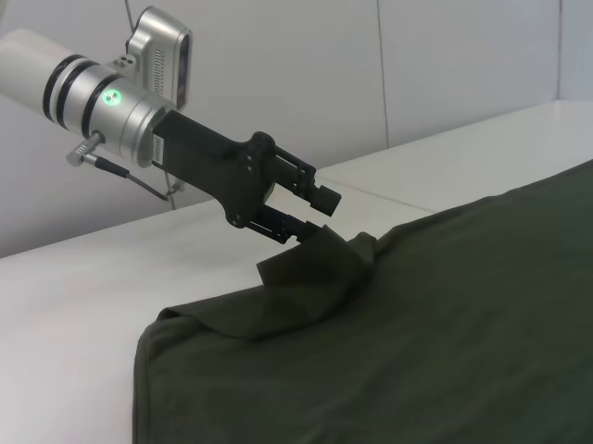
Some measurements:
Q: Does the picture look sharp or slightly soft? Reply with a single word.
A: Soft
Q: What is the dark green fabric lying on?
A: A white surface
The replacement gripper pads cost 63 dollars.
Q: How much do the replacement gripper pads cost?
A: They cost 63 dollars.
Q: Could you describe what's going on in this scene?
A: A silver and white robot arm with a black two-fingered gripper is positioned at the folded-up edge of a dark green cloth. The cloth is spread over a white surface, with pale panels behind it.
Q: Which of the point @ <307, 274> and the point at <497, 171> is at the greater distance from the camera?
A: point at <497, 171>
